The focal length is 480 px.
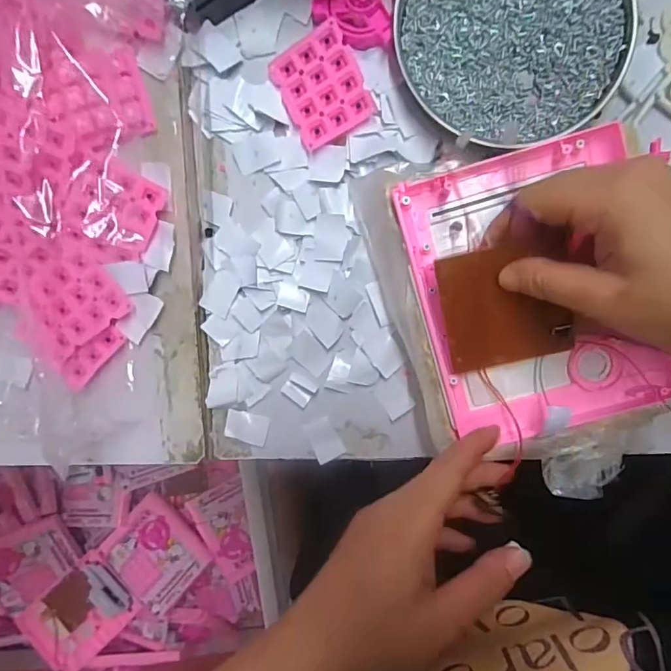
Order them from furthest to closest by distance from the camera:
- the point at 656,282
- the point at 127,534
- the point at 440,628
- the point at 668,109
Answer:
the point at 127,534 > the point at 668,109 > the point at 440,628 > the point at 656,282

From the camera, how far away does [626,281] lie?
19.7cm

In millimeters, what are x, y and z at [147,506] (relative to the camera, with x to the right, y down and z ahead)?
(-314, 292, 833)

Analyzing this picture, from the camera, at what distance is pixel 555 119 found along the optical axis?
287 mm

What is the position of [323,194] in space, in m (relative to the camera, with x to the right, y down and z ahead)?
(-0.006, -0.091, 0.318)

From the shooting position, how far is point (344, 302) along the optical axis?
1.052 feet

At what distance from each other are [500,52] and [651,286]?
0.189 m

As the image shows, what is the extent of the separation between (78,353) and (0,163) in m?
0.115

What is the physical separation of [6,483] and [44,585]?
0.183 meters

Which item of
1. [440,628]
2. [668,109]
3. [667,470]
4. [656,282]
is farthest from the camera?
[667,470]

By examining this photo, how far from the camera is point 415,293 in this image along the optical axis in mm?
283

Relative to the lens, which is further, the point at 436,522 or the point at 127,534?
the point at 127,534

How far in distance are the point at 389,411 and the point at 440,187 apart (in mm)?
149

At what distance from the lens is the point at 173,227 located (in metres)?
0.317

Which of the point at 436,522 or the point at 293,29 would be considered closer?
the point at 436,522

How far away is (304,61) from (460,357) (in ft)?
0.680

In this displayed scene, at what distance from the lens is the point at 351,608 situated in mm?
219

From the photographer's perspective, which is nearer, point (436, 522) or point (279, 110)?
point (436, 522)

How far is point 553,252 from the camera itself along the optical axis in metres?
0.256

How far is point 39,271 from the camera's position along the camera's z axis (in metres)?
0.323

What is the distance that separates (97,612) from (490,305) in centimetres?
87.0

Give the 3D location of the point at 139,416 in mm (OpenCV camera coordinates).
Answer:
(-130, 56, 335)

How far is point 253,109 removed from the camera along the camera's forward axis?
12.67 inches
